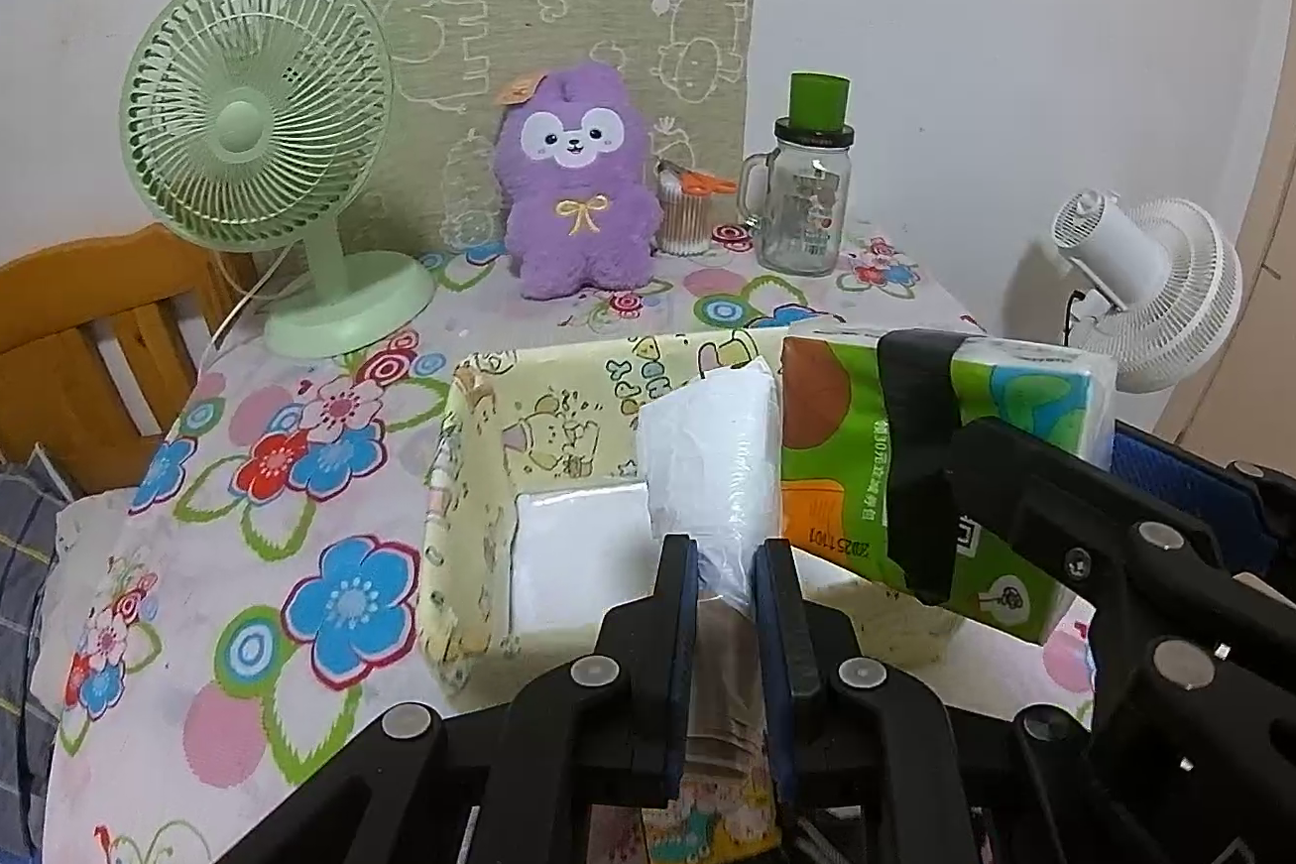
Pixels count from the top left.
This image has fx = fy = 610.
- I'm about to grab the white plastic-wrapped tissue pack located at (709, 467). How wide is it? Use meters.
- 0.032 meters
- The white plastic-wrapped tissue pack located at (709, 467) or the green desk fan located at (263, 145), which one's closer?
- the white plastic-wrapped tissue pack
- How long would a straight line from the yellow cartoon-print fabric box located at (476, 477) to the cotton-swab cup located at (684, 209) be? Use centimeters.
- 38.5 centimeters
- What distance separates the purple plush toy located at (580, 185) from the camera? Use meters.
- 0.479 meters
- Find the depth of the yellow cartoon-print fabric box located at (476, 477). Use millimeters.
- 240 millimeters
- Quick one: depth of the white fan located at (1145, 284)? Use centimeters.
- 63.2 centimeters
